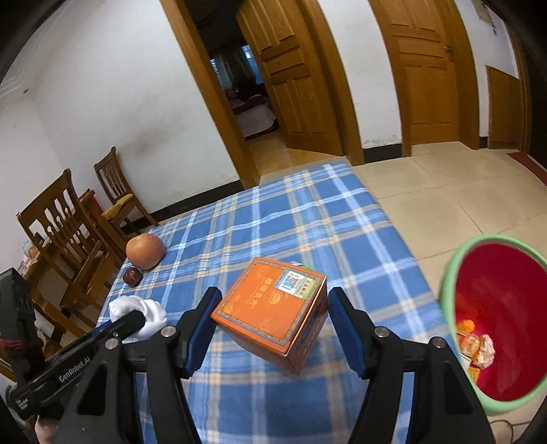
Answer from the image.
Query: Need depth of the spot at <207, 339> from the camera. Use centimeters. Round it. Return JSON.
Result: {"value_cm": 8}
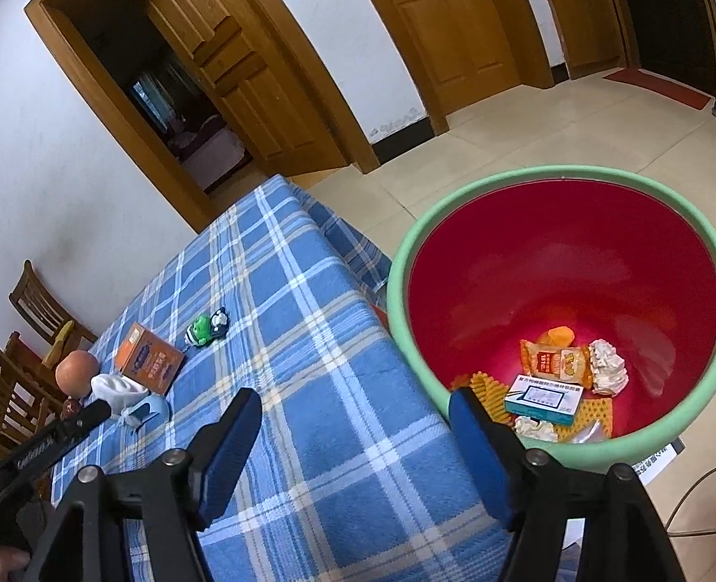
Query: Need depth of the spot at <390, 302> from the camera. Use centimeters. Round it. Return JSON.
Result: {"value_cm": 21}
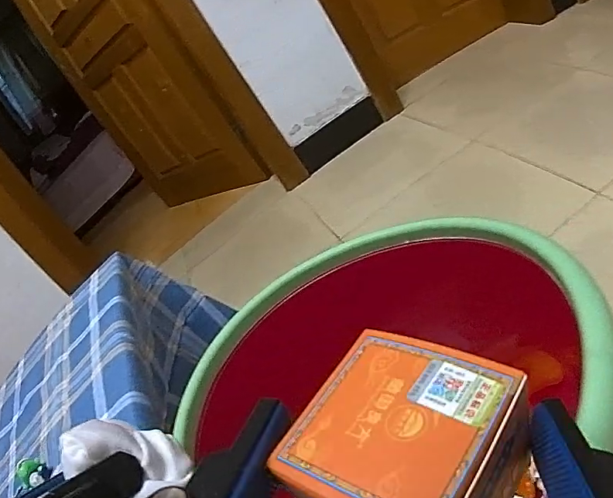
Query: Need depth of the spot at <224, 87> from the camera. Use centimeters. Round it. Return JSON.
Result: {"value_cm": 153}
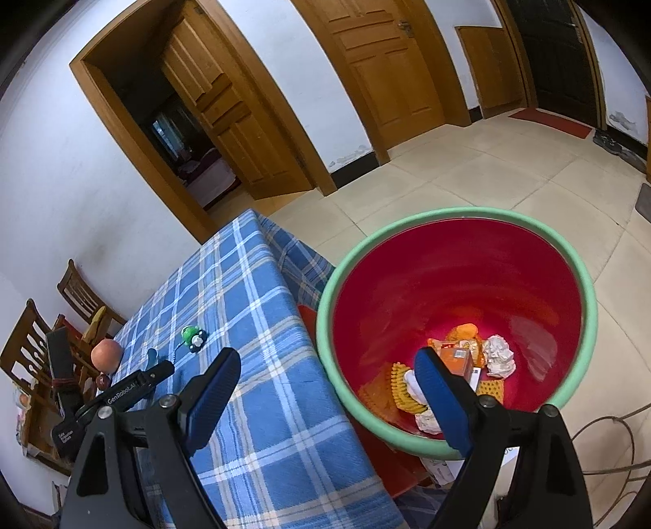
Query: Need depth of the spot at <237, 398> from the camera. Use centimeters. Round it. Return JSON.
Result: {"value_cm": 19}
